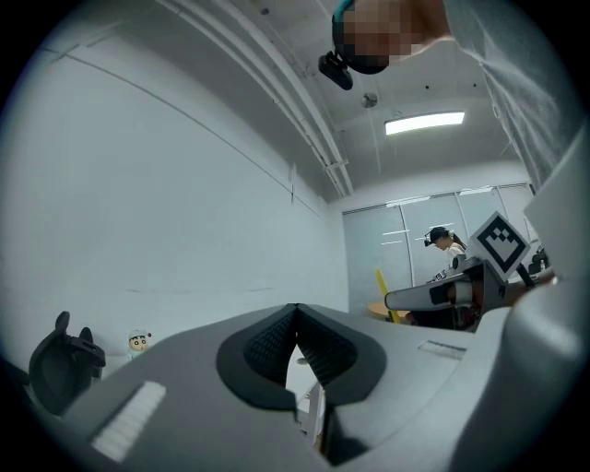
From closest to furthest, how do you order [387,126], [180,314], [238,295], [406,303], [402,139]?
[406,303], [180,314], [238,295], [387,126], [402,139]

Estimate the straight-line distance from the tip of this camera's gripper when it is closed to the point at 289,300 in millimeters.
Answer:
1322

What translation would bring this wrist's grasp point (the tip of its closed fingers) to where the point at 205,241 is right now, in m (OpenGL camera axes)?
(-0.522, 0.020, -0.616)

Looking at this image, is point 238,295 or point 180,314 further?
point 238,295

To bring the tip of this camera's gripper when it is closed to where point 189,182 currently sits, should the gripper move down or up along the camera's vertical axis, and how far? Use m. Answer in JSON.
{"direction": "up", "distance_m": 0.359}

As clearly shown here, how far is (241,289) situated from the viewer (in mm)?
884

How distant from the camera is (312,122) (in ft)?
4.267

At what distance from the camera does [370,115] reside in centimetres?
127.3

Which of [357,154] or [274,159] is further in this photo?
[357,154]

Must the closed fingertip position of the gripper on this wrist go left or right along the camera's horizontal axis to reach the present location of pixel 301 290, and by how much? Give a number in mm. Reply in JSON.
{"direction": "right", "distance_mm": 83}

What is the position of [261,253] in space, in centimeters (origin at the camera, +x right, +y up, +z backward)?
(-26.2, -14.2, -109.3)

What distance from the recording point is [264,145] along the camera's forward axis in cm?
136.8

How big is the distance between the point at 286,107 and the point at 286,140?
716mm

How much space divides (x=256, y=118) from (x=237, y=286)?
174.4 cm

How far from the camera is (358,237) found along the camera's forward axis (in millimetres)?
2370

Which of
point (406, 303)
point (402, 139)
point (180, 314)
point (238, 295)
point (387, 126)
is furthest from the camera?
point (402, 139)

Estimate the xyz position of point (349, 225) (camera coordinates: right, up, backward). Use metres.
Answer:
(1.055, 0.189, -2.512)

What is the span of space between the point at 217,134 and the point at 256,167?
1.466ft

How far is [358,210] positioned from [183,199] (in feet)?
8.592

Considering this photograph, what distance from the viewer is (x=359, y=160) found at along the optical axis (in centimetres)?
267.8

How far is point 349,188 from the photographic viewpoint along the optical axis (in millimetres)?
2441

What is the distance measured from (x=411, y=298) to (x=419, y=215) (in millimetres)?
2643

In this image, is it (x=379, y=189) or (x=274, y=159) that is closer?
(x=274, y=159)

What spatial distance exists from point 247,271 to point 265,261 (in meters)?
0.197

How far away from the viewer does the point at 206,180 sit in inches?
30.09

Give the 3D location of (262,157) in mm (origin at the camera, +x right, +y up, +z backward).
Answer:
(-324, 803, -1296)

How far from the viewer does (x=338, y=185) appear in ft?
7.738
